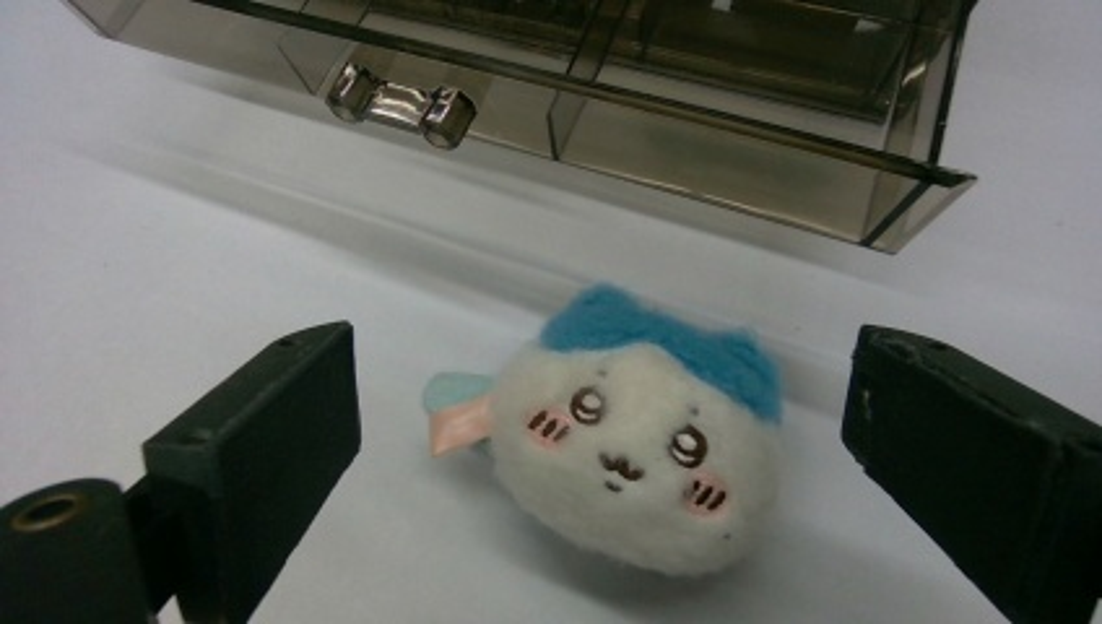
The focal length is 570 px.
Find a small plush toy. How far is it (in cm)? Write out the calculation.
Location: (643, 451)
Endpoints: (495, 382), (775, 479)
Apparent span = √((775 − 495)² + (479 − 382)²) = 296 px
True span ≈ 6.0 cm
Depth = focal length × true span / apparent span = 570 × 6.0 / 296 = 11.6 cm
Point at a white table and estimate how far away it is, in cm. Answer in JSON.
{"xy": [167, 261], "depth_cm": 17.6}
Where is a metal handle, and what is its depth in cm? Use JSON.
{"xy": [391, 102], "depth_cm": 12.7}
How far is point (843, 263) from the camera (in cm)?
15.7
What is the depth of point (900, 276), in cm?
15.5
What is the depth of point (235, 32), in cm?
13.8
